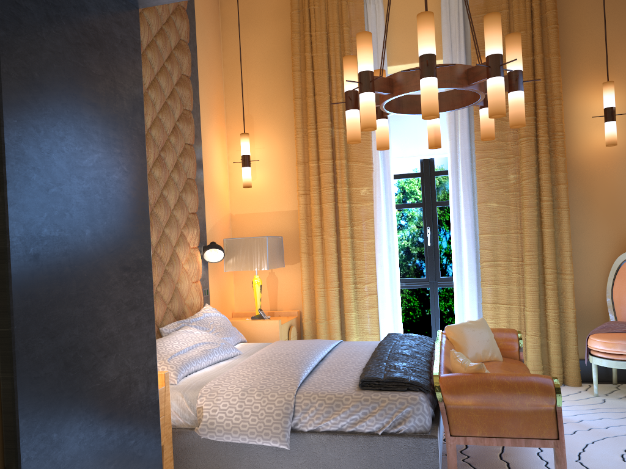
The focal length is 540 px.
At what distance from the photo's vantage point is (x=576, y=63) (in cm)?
479

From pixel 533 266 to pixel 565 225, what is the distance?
1.46 ft

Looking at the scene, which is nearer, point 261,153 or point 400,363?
point 400,363

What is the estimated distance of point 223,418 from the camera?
2901 mm

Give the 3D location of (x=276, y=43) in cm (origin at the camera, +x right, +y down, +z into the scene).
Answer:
(-37, -204, 545)

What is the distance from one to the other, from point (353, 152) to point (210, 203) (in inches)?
56.6

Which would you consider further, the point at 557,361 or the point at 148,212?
the point at 557,361

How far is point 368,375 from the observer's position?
2981mm

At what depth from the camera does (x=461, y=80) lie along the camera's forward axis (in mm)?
2959

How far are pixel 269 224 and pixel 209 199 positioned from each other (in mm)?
688

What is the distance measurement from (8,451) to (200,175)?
12.6ft

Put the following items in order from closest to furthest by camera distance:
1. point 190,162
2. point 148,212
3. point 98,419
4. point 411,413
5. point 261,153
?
point 98,419 < point 148,212 < point 411,413 < point 190,162 < point 261,153

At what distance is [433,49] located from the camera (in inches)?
108

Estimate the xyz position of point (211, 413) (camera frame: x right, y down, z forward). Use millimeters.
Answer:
(-549, 906, 2923)

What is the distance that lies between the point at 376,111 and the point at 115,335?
102 inches

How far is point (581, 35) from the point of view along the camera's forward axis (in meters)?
4.78

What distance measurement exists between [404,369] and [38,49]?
2439 mm

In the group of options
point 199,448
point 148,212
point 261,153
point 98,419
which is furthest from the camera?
point 261,153

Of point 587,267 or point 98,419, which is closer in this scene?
point 98,419

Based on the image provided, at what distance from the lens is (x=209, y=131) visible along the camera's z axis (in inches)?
205

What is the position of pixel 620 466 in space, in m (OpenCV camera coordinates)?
(1.70, 1.23, 3.01)

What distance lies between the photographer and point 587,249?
478cm

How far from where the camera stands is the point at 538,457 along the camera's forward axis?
3.19 m
